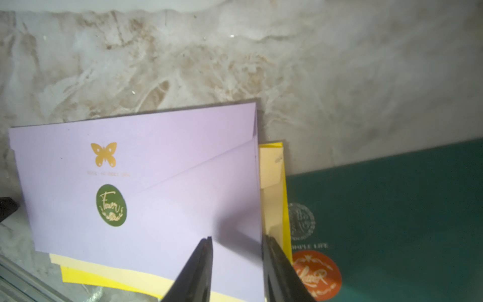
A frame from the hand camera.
Is the lilac envelope seen at (180, 162) farther than 8 cm from the gripper's fingertips by straight-line distance? no
Is the cream envelope seen at (98, 275) placed to the right of the hand? no
Taking the dark green envelope seen at (395, 212) as the reference, is the cream envelope seen at (98, 275) farther or closer from the camera's point of view? farther
Measured against the dark green envelope seen at (395, 212), does the lilac envelope seen at (180, 162) sit left or right in the frame? left
To get to the lilac envelope seen at (180, 162), does the cream envelope seen at (98, 275) need to travel up or down in the frame? up
